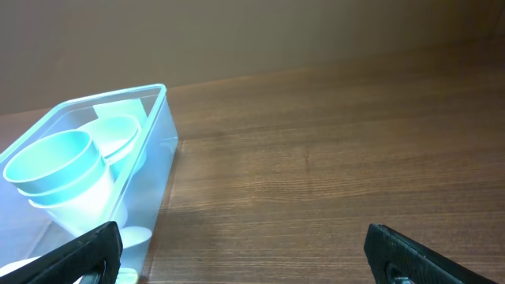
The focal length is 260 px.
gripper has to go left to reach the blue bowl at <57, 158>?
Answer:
yes
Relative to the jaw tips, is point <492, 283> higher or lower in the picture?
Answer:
lower
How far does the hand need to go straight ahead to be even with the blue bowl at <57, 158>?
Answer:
168 millimetres
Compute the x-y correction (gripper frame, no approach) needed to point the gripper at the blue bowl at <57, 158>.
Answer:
210 millimetres left / 60 millimetres down
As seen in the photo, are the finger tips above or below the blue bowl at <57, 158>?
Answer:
below
